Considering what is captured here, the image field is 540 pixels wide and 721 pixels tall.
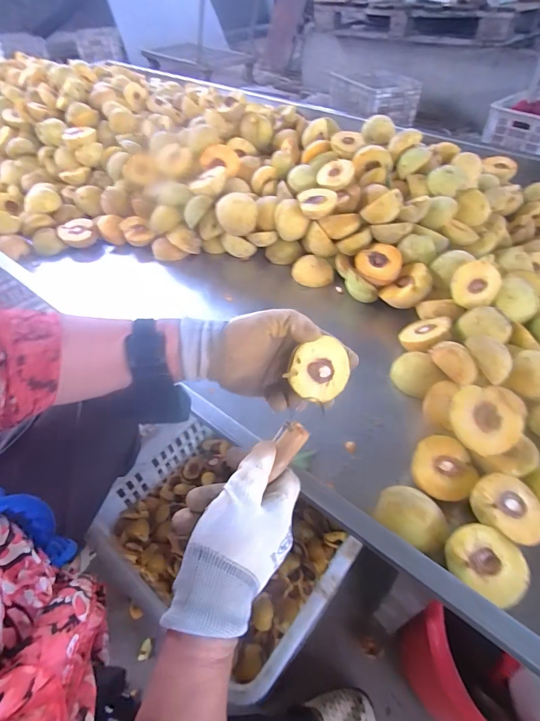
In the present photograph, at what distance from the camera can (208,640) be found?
242 mm

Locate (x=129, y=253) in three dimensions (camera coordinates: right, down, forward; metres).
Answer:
(-0.282, -0.215, 0.772)

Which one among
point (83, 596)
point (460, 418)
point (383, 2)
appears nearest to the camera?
point (83, 596)

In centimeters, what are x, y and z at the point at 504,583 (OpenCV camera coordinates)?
(21.0, 20.0, 34.3)

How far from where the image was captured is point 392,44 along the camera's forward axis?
6.874 feet

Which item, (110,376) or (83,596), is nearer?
(83,596)

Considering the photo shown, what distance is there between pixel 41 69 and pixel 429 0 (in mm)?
1864

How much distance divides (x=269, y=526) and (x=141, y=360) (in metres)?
0.188

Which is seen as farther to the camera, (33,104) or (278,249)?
(33,104)

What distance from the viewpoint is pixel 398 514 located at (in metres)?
0.381

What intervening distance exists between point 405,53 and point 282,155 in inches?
79.94

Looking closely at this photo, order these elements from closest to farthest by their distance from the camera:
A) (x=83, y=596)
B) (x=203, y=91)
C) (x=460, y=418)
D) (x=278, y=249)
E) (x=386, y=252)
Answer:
(x=83, y=596) → (x=460, y=418) → (x=386, y=252) → (x=278, y=249) → (x=203, y=91)

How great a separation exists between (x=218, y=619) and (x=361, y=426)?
0.962 ft

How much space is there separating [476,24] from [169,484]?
252.0 centimetres

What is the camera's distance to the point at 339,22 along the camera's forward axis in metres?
2.159

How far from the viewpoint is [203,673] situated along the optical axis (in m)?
0.234

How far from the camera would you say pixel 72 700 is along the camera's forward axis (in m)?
0.228

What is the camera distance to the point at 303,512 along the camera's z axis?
0.649 meters

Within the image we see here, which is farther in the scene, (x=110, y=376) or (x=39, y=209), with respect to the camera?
(x=39, y=209)

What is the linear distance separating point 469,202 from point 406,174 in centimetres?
12.4

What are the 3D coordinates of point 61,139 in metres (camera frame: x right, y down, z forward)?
(-0.470, -0.497, 0.864)

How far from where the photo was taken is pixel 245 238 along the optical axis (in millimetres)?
705

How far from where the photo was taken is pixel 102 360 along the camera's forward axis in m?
0.357
